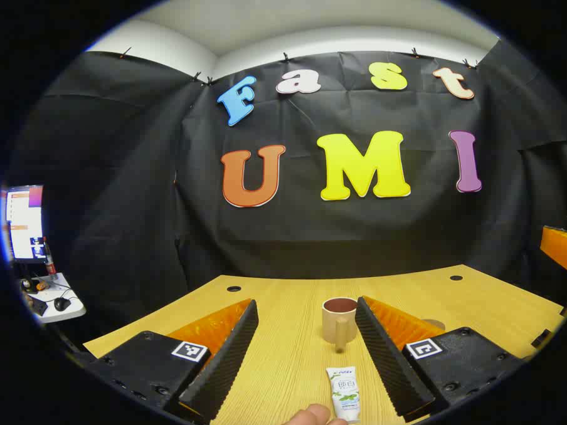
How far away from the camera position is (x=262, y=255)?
76.6cm

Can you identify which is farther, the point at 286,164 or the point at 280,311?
the point at 286,164

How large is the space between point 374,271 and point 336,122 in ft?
2.234

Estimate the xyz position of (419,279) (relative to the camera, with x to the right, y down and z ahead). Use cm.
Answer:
(45.6, 26.0, 52.9)

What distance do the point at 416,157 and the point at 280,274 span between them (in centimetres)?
73.8

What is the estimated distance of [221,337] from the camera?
0.088 metres

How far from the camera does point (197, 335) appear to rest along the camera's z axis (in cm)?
8.6

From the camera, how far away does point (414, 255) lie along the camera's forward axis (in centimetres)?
61.9

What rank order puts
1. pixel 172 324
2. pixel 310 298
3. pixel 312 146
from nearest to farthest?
pixel 172 324 → pixel 310 298 → pixel 312 146

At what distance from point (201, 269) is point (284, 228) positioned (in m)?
0.429

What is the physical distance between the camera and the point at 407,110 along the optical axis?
610 mm

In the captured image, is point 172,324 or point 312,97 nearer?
point 172,324

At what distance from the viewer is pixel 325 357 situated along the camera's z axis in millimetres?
258

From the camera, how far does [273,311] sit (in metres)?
0.460

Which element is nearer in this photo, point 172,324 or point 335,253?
point 172,324

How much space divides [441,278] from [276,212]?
67.2cm

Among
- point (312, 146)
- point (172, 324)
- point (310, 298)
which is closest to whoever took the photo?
point (172, 324)

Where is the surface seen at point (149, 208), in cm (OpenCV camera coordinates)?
(-55.7, -2.5, 69.6)

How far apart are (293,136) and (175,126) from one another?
1.937 feet

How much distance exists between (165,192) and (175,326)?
2.086ft

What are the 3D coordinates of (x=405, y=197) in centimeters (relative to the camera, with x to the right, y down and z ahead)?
(43.3, -6.4, 62.1)

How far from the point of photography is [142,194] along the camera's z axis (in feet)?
2.192

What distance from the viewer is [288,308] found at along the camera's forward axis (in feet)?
1.558
